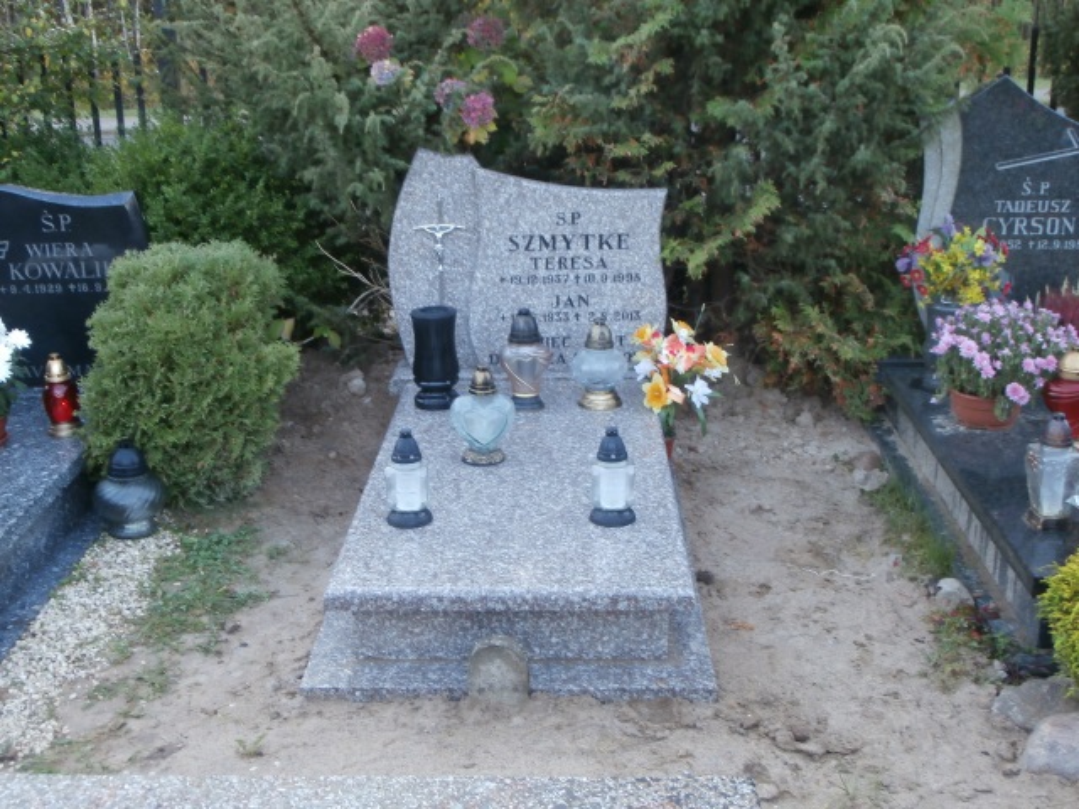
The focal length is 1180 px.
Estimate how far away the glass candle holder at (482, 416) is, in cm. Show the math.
Endpoints: (487, 368), (468, 465)
Actual span ≈ 26.0 cm
Span in the image = √((487 − 468)² + (465 − 368)²) = 99 px
Depth = focal length × actual span / span in the image = 1180 × 26.0 / 99 = 309.9 cm
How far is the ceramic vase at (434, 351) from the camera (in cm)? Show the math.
Endpoints: (434, 305), (436, 410)
Actual span ≈ 31.0 cm
Span in the image = √((436 − 434)² + (410 − 305)²) = 105 px
Depth = focal length × actual span / span in the image = 1180 × 31.0 / 105 = 348.4 cm
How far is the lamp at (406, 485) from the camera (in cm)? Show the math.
Endpoints: (408, 428), (409, 529)
Actual span ≈ 23.7 cm
Span in the image = √((409 − 408)² + (529 − 428)²) = 101 px
Depth = focal length × actual span / span in the image = 1180 × 23.7 / 101 = 276.9 cm
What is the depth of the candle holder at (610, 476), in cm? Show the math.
Endpoints: (612, 426), (612, 527)
Actual span ≈ 24.2 cm
Span in the image = 527 − 426 = 101 px
Depth = focal length × actual span / span in the image = 1180 × 24.2 / 101 = 282.7 cm
